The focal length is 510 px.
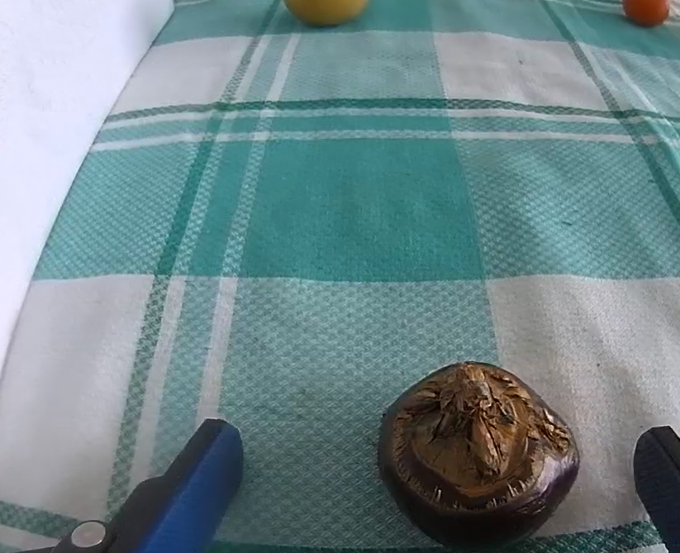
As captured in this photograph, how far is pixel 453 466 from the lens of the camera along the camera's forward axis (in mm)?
89

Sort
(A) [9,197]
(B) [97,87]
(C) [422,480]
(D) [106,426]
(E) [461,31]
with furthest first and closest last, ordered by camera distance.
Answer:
(E) [461,31] > (B) [97,87] > (A) [9,197] > (D) [106,426] > (C) [422,480]

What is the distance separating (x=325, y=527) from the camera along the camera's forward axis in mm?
106

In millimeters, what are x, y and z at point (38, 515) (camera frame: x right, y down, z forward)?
(-84, 61, 108)

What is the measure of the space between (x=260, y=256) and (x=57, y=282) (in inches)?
2.92

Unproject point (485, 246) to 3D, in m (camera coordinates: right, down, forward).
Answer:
(0.045, -0.009, 0.153)

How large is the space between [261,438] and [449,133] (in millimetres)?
135

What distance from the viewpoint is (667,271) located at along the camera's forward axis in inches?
5.58

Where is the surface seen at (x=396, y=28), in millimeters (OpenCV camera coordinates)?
(27, -138, 260)

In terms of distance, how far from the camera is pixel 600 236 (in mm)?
155

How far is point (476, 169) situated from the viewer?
0.579 feet

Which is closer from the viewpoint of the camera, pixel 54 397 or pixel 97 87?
pixel 54 397

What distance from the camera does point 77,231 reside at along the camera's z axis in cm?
17.3

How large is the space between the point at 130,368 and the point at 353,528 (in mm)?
75

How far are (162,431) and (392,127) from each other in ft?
0.459

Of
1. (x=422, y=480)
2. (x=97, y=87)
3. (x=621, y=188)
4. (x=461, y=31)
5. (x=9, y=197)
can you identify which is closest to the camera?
(x=422, y=480)

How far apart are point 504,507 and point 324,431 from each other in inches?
1.97

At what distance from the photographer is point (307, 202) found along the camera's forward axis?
17.1cm

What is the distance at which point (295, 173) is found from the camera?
181mm

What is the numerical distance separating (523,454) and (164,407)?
0.297 feet

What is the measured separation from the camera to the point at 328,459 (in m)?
0.116

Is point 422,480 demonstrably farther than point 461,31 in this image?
No

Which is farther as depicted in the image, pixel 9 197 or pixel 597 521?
pixel 9 197
